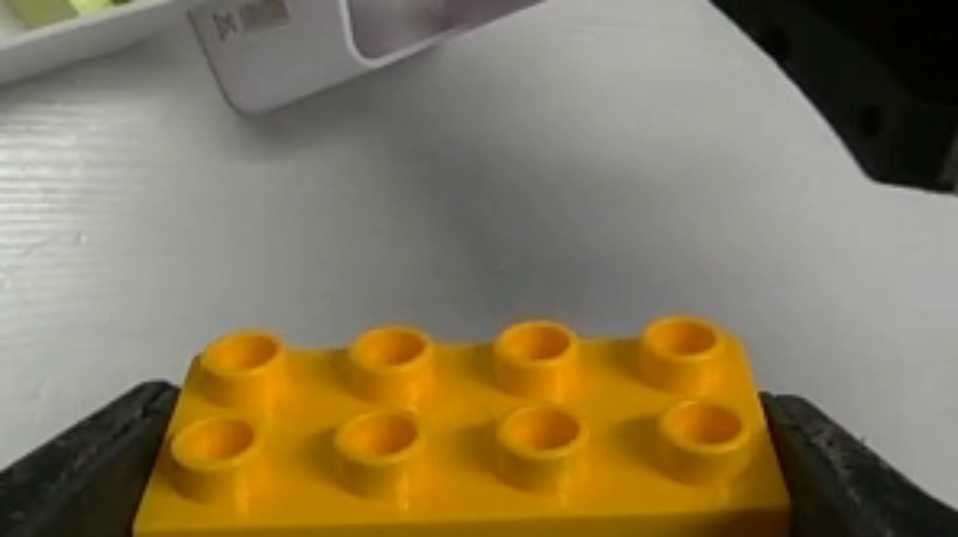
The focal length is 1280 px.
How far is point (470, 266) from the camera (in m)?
0.431
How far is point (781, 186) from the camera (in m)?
0.535
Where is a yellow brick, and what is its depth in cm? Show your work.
Pixel: (538, 493)
Edges: (145, 502), (782, 480)
Span in pixels = sqrt((782 - 145)^2 + (502 - 480)^2) = 637 px
True span: about 6.2 cm
Depth = focal length * true span / span in pixels = 1280 * 6.2 / 637 = 12.5 cm
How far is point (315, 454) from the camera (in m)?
0.125
